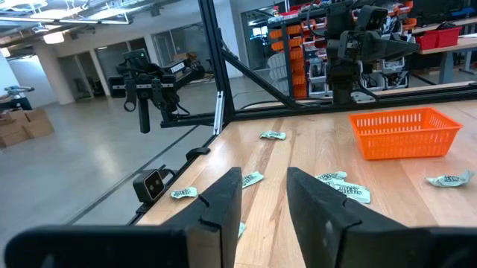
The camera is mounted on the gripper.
fingertip plane to the orange bin at pixel (x=410, y=133) ... 26.9 cm
the paper at pixel (x=446, y=181) separation from fingertips ... 36.0 cm
the orange bin at pixel (x=410, y=133) offset from gripper (L/R) ... 26.4 cm right
